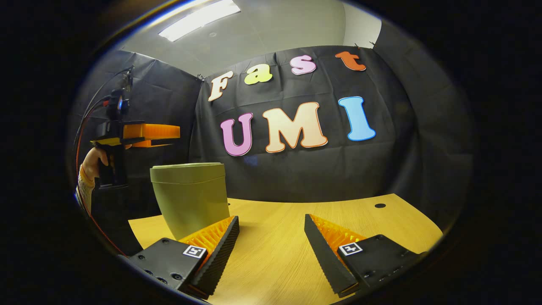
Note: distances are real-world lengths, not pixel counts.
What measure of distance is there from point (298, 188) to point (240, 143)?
0.54m

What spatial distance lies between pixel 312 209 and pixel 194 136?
1.27 meters

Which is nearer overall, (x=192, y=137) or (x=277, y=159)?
(x=277, y=159)

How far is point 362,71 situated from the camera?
22.93 inches

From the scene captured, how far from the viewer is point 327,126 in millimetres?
703

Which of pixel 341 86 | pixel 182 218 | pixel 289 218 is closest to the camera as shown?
pixel 182 218

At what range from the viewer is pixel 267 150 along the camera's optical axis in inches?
34.13

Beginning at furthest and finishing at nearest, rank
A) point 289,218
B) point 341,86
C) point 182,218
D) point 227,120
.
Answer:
point 227,120 → point 341,86 → point 289,218 → point 182,218

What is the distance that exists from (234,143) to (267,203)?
54.9 cm

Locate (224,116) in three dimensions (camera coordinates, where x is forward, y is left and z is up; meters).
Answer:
(1.041, 0.407, 0.389)

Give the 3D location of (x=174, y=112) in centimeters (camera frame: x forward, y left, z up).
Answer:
(95.1, 92.4, 46.9)

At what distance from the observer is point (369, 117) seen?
1.934 ft

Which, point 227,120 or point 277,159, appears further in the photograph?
point 227,120

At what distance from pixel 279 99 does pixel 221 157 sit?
679 mm

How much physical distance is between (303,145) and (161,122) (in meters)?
1.17

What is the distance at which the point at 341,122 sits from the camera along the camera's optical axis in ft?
2.18

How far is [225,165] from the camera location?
1026 mm

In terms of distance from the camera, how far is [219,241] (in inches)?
3.36

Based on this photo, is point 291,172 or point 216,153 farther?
point 216,153

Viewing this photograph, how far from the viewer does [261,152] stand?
2.900ft

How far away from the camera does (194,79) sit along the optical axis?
1.13m

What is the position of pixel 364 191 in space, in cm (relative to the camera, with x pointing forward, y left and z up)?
(61.6, -52.9, -22.8)

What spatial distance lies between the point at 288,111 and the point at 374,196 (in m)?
0.80
